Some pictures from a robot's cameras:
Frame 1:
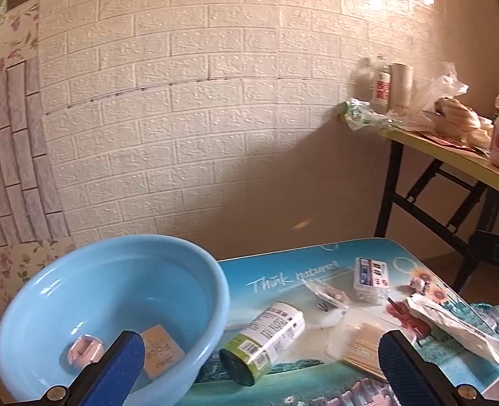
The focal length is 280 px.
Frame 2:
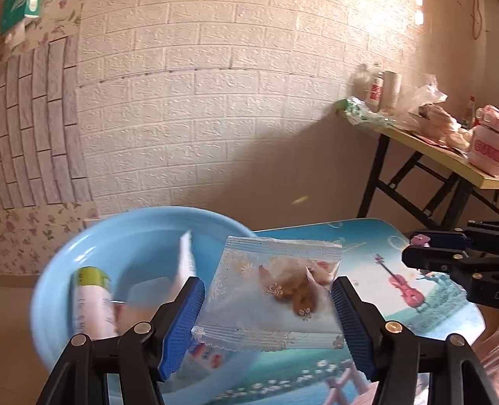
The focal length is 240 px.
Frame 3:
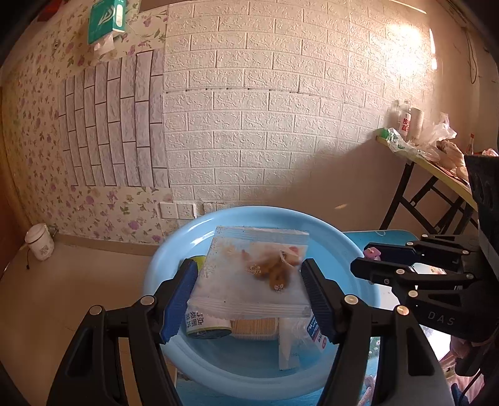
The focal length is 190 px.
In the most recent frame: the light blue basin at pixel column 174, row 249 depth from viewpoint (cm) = 21.5
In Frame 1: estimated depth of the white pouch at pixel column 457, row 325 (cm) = 25.3
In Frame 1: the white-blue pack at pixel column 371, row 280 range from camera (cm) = 34.5
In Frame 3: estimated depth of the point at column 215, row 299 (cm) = 10.3
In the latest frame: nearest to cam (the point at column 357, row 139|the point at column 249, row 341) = point at column 249, row 341
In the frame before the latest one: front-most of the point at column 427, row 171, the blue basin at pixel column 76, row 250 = blue basin at pixel column 76, row 250
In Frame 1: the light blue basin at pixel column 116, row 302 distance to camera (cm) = 32.7
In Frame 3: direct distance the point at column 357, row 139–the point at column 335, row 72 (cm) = 29.6
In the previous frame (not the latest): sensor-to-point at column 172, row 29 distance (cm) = 52.8
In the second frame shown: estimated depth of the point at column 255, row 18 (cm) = 56.1
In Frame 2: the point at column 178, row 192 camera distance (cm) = 79.5
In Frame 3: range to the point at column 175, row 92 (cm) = 55.7
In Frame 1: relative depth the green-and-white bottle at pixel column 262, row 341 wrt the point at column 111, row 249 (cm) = -9.1
